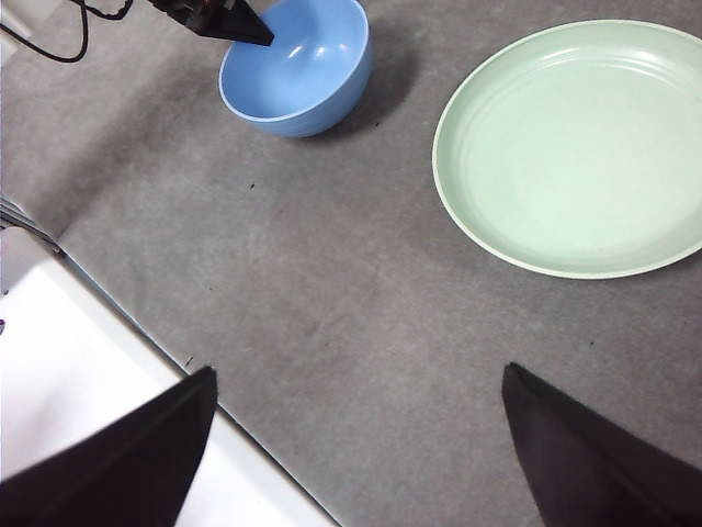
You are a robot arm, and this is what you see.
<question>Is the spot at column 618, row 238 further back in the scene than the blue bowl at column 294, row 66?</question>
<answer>No.</answer>
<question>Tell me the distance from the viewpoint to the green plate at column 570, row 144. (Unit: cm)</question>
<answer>35.4 centimeters.</answer>
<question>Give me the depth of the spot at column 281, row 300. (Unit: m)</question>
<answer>0.381 meters.</answer>
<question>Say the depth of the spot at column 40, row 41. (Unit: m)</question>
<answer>0.664 meters.</answer>
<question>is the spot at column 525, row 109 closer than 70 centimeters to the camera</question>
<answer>Yes.</answer>
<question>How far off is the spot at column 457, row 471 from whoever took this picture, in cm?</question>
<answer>29.4 centimeters.</answer>
